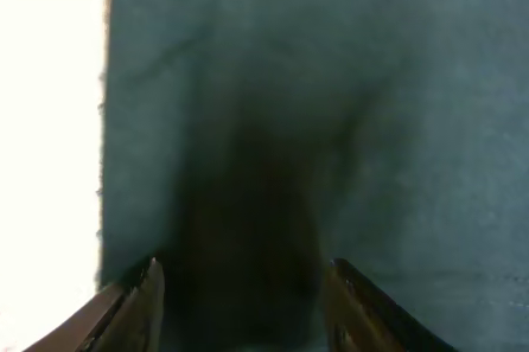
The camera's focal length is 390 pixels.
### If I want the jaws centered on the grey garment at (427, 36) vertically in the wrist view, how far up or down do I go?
Up: 5.2 centimeters

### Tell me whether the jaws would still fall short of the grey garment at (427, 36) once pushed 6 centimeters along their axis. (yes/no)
No

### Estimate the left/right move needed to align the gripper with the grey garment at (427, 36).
Right: 5.4 centimeters

